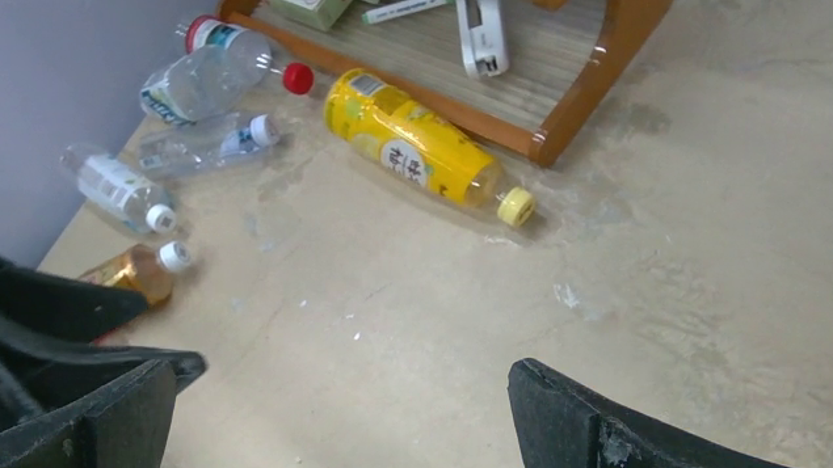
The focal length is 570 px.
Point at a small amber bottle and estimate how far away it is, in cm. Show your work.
Location: (129, 269)
Edge pixels: (126, 251), (156, 306)
Apparent span = sqrt((156 - 126)^2 + (306 - 251)^2) = 63 px
True span ≈ 6.7 cm
Depth = focal length * true span / apparent span = 570 * 6.7 / 63 = 60.6 cm
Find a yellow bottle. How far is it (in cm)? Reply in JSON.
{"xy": [415, 150], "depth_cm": 48.4}
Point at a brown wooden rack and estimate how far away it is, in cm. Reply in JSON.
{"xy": [568, 79], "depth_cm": 49.6}
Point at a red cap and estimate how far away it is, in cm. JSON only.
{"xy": [298, 79], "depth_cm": 60.7}
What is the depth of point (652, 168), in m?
0.446
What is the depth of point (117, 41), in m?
0.730
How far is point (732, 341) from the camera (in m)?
0.385
